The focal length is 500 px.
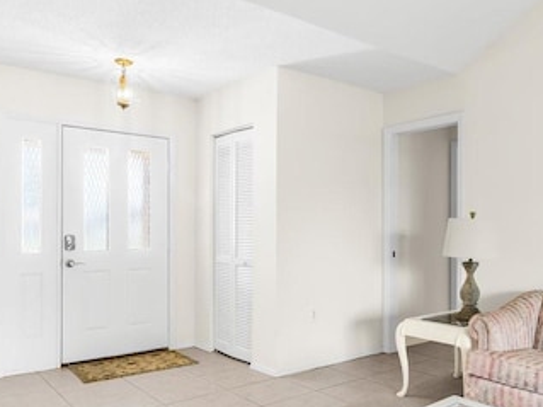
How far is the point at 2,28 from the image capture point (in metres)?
3.68

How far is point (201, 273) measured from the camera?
516cm

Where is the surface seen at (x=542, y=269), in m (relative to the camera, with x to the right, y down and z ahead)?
(1.96, 0.48, 3.29)

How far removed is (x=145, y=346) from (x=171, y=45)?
282 centimetres

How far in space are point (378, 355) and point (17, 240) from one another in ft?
10.8

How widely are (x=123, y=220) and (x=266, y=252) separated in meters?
1.55

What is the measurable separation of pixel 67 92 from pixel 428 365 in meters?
3.97

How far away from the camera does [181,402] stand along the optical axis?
11.5 ft

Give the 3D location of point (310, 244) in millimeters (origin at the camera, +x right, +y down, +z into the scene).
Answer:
(357, 360, 4277)

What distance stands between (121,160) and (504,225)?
351 centimetres

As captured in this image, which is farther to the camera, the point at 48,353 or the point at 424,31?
the point at 48,353

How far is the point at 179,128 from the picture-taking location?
528cm

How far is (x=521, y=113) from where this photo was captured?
352cm

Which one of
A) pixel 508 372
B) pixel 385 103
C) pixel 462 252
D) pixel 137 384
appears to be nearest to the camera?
pixel 508 372

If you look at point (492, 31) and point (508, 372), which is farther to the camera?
point (492, 31)

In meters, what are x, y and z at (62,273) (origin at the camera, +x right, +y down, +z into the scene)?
(-1.78, 0.63, 4.67)

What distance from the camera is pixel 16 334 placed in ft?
14.5

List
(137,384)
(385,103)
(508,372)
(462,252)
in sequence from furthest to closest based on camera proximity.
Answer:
(385,103) → (137,384) → (462,252) → (508,372)

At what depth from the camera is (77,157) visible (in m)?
4.81

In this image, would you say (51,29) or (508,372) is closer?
(508,372)

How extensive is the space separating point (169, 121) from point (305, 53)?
1.87 meters

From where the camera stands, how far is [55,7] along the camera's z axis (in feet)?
10.9

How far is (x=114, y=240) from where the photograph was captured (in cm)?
492
